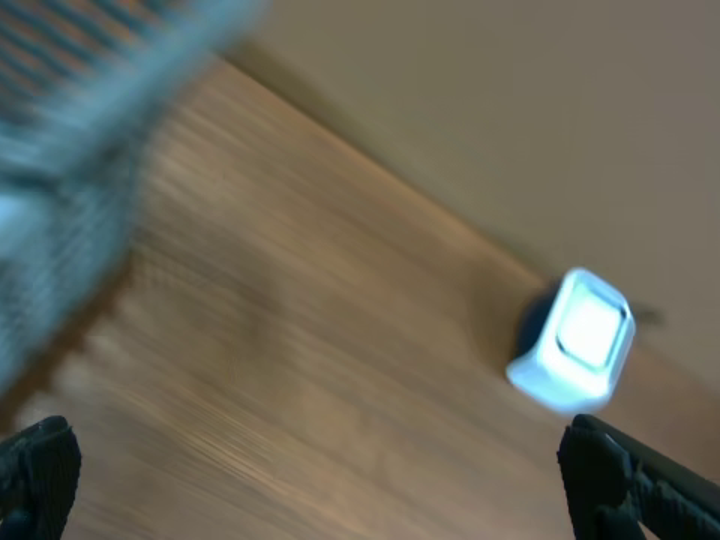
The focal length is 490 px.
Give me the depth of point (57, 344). 35.7 cm.
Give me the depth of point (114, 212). 30.7 cm.
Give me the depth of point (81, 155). 13.7 cm.
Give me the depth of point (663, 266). 56.1 cm.
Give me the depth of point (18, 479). 7.3 cm.
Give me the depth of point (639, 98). 43.9 cm.
